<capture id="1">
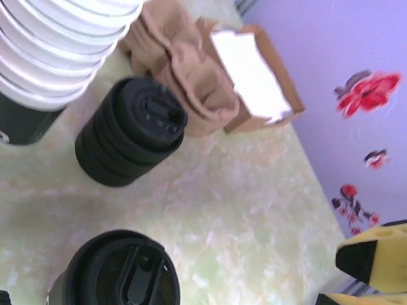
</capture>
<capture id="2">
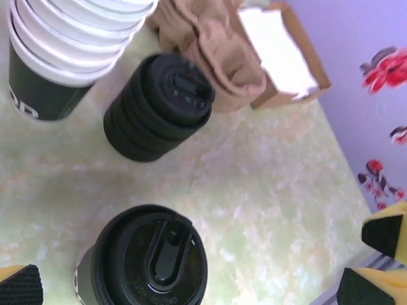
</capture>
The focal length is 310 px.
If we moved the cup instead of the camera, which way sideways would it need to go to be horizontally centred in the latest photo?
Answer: Right
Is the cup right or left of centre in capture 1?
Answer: Left
